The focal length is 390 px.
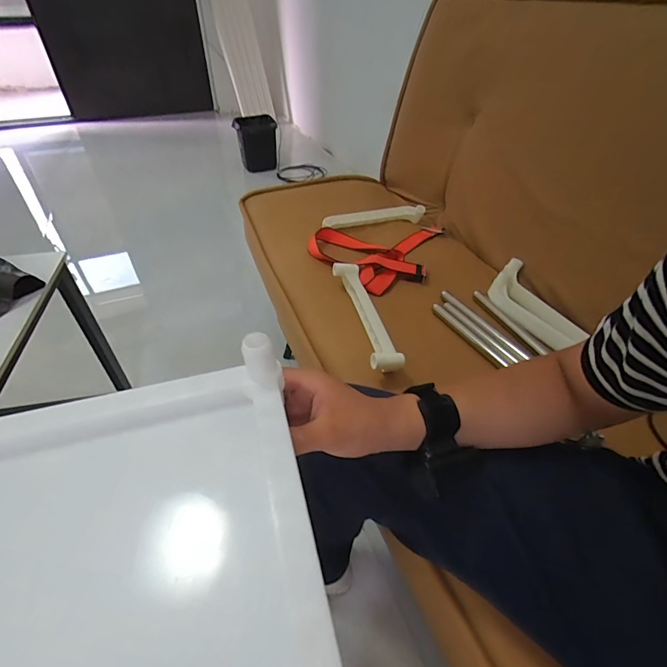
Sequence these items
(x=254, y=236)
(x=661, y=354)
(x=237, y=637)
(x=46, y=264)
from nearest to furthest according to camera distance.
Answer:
(x=661, y=354)
(x=237, y=637)
(x=46, y=264)
(x=254, y=236)

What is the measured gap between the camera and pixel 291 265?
928mm

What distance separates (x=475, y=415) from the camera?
374mm

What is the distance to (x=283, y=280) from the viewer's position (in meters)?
0.888

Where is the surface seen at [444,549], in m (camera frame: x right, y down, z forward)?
(0.106, 0.207, 0.372)

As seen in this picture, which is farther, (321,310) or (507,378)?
(321,310)

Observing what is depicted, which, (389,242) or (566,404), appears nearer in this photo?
(566,404)

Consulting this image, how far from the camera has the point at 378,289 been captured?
84.2cm

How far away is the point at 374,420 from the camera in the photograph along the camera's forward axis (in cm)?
32.0

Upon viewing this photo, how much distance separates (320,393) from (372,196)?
3.367ft

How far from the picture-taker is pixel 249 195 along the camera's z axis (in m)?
1.092

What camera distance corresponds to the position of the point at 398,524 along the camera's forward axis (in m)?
0.407

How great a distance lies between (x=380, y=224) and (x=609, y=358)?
82.8 centimetres

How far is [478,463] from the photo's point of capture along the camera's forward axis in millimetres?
377

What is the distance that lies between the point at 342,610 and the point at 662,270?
0.713 metres

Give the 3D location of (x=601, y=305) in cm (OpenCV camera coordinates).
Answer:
(56.3, -5.8, 81.8)

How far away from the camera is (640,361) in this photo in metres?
0.313

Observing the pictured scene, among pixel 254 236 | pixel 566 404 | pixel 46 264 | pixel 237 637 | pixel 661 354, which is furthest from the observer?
pixel 254 236

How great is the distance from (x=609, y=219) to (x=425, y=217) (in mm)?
479

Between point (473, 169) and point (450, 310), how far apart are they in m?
0.539

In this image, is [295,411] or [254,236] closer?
[295,411]

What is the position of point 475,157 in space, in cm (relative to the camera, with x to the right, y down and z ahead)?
(40.0, -49.7, 109.9)

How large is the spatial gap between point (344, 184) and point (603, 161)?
0.669 metres
